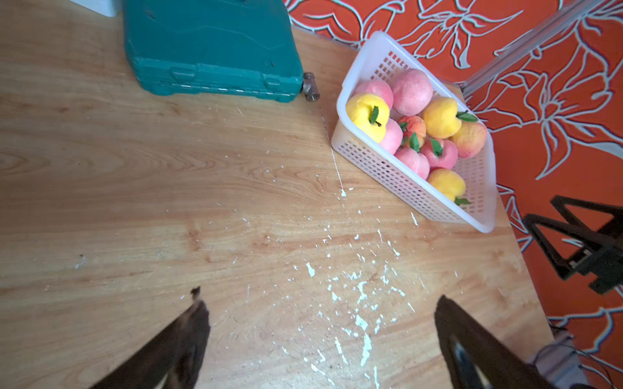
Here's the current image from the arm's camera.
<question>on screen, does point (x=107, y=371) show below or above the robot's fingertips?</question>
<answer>Below.</answer>
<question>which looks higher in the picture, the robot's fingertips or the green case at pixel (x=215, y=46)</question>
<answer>The green case at pixel (x=215, y=46).</answer>
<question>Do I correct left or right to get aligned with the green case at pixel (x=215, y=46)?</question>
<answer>Left.</answer>
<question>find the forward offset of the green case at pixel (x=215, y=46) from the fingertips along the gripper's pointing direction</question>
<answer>30.1 centimeters.</answer>
